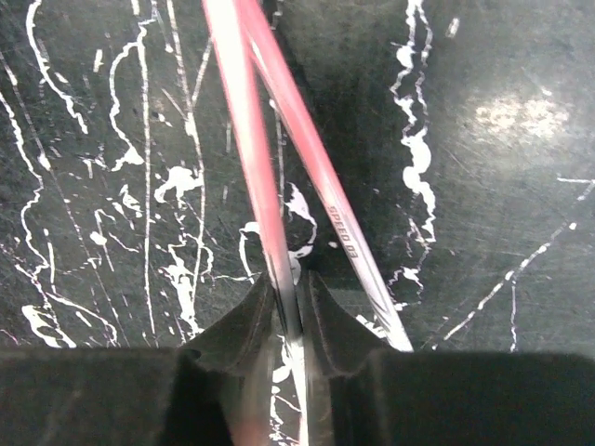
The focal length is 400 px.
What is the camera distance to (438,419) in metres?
0.030

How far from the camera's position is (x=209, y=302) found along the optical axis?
0.567 feet

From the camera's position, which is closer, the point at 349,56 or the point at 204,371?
the point at 204,371

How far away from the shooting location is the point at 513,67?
0.095 meters

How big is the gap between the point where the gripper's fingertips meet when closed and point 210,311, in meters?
0.048

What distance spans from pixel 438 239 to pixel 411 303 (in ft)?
0.100

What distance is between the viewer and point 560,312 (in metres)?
0.133

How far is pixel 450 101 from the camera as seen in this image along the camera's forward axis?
0.337 feet

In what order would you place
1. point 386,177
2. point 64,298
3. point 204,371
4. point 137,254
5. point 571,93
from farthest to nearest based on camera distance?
point 64,298 > point 137,254 > point 386,177 > point 571,93 > point 204,371

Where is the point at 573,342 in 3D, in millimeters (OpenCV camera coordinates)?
(96, 41, 138)

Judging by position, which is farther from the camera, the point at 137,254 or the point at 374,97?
the point at 137,254

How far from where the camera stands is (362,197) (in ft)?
0.411

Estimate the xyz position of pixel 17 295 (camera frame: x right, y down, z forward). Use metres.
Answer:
(-0.148, 0.038, 0.208)

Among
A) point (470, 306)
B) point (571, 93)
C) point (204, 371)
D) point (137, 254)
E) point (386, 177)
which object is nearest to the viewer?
point (204, 371)

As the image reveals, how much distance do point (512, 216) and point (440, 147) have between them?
0.101ft

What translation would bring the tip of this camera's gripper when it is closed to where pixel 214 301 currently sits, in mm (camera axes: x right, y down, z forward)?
(-33, 12, 23)

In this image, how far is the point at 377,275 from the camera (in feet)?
0.455

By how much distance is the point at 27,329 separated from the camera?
0.227 m

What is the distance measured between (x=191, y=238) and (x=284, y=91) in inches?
2.80

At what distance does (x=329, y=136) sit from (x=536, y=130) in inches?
2.10

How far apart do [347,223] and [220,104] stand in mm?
52

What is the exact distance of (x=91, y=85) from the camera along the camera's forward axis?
0.409 feet

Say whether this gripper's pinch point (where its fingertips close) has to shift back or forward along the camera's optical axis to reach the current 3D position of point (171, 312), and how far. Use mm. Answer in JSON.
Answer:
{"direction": "forward", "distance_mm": 35}

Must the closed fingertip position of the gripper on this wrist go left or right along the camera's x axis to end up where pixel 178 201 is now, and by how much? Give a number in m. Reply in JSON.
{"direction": "left", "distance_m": 0.040}

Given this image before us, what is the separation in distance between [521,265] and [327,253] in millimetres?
62

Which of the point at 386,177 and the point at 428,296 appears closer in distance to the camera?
the point at 386,177

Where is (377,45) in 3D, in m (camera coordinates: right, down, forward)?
(0.020, -0.044, 0.099)
